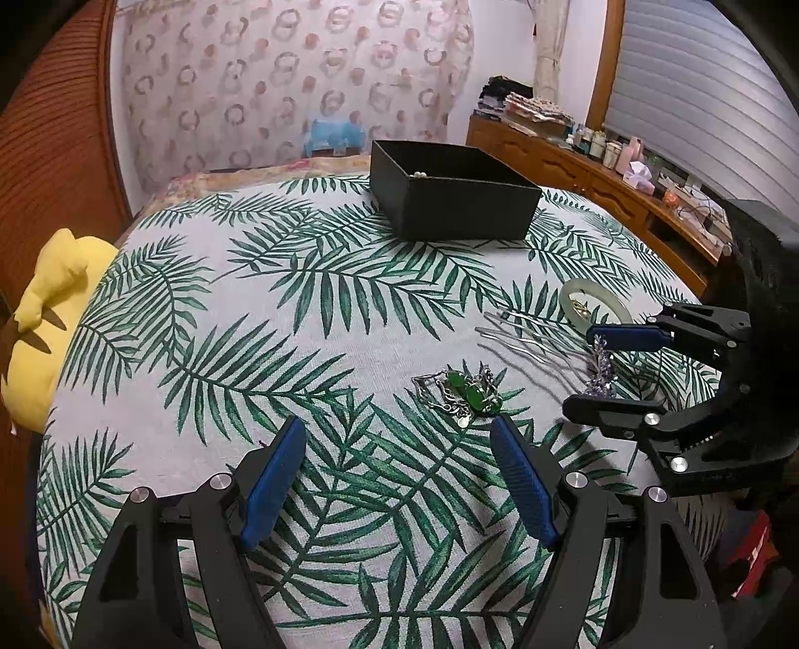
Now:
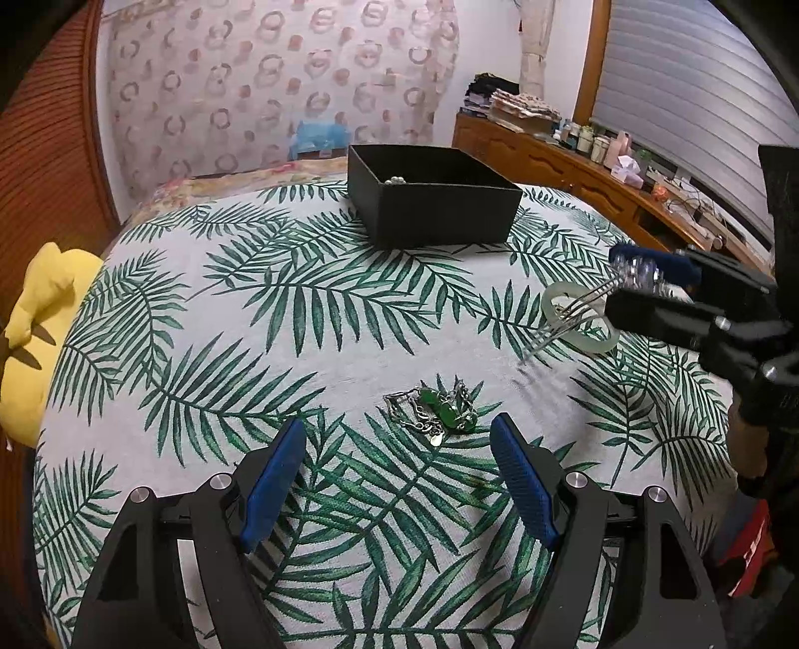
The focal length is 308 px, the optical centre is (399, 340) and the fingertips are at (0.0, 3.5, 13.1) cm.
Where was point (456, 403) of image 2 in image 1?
[481, 386]
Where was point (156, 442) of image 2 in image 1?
[176, 419]
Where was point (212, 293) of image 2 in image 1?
[237, 276]
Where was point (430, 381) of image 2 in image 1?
[456, 366]
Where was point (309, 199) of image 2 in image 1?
[331, 192]
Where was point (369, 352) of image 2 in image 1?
[396, 337]
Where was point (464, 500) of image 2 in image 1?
[491, 481]
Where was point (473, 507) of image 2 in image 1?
[498, 488]
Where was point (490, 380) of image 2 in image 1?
[513, 367]
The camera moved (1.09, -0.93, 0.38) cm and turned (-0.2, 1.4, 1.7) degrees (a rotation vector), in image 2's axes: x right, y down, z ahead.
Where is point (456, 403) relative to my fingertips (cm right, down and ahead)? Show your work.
Same point in image 1: (481, 386)
Lens distortion: small
With the camera's turn undone = (481, 386) rotated by (0.2, -1.4, -1.7) degrees = (474, 382)
Parallax in y = 382 − 403 = -21 px
Pixels from centre = 382 − 340 = 42 px
Depth = (focal length × move down − pixels from centre × move ahead) ÷ parallax = (308 × (-0.93) − 42 × 0.38) ÷ (-21) = (-286.44 − 15.96) ÷ (-21) = -302.4 ÷ (-21) = 14.4 cm
Right of the camera = (x − centre x) × depth ÷ focal length = (456 − 399) × 14.4 ÷ 308 = 2.7 cm
Down from the camera = (y − centre y) × depth ÷ focal length = (403 − 340) × 14.4 ÷ 308 = 2.9 cm
From the fingertips = (right, down, depth) − fingertips = (2.7, 2.9, 14.4) − (0.0, 3.5, 13.1) = (2.7, -0.6, 1.3) cm
Between the fingers? maybe
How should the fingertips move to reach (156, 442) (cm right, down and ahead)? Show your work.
Same point in image 1: (176, 419)
Lens distortion: too large to triangulate
Estimated depth ≈ 11.4 cm
Right of the camera ≈ -12.4 cm
Down from the camera ≈ 5.2 cm
From the fingertips = (right, down, depth) − fingertips = (-12.4, 5.2, 11.4) − (0.0, 3.5, 13.1) = (-12.4, 1.7, -1.7) cm
Between the fingers? no
